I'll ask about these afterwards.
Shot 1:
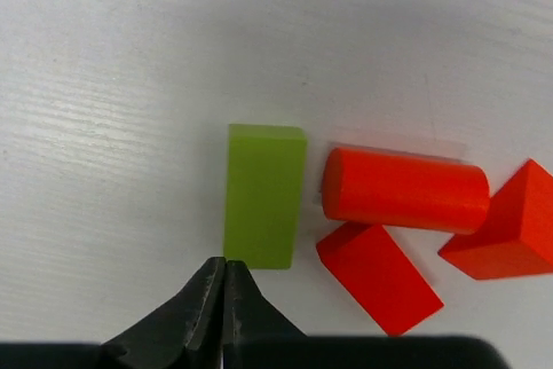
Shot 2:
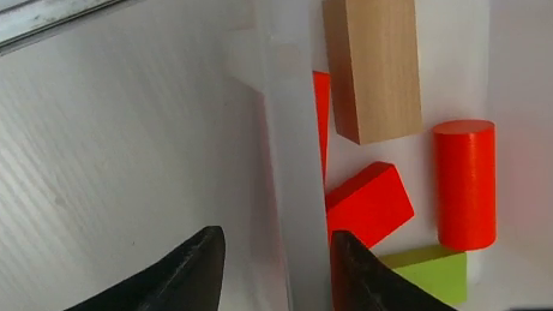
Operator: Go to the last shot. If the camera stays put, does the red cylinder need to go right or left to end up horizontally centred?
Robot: left
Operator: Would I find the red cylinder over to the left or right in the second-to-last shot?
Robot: right
